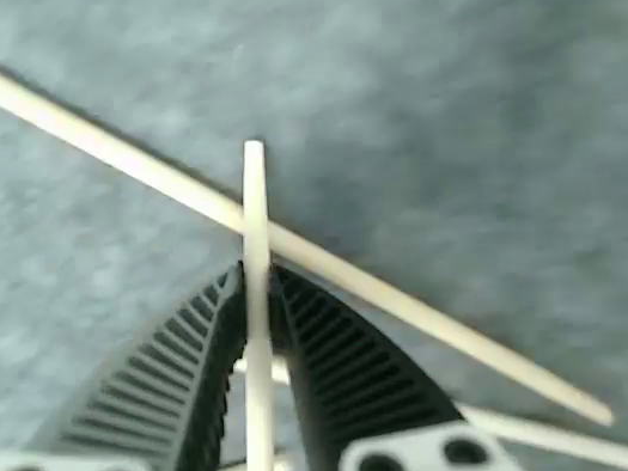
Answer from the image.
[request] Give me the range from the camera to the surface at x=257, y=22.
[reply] 0.109m
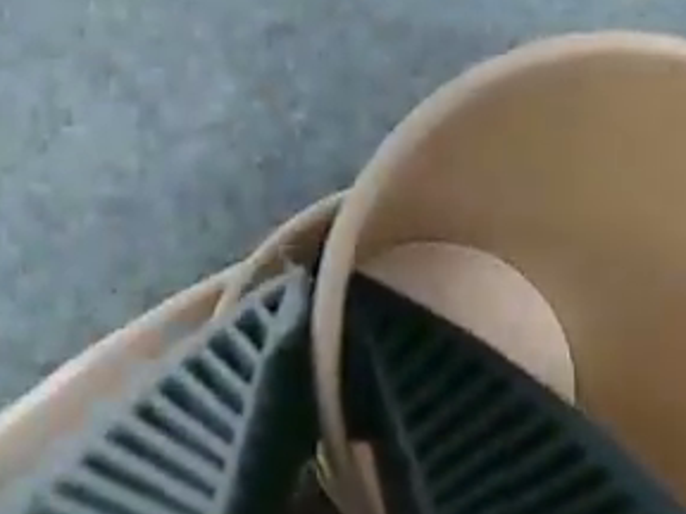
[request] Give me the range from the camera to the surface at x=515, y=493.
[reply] 0.097m
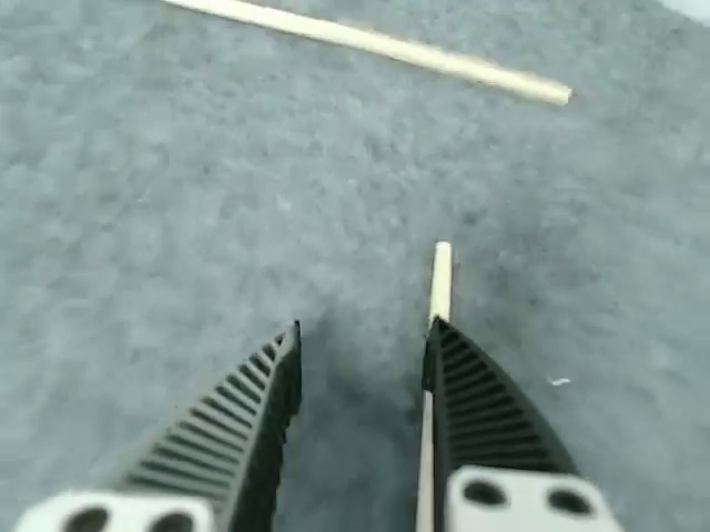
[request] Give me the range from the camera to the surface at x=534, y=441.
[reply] 0.087m
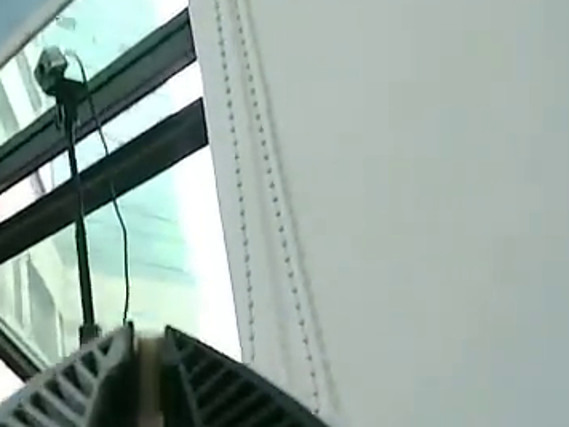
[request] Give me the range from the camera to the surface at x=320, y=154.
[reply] 0.645m
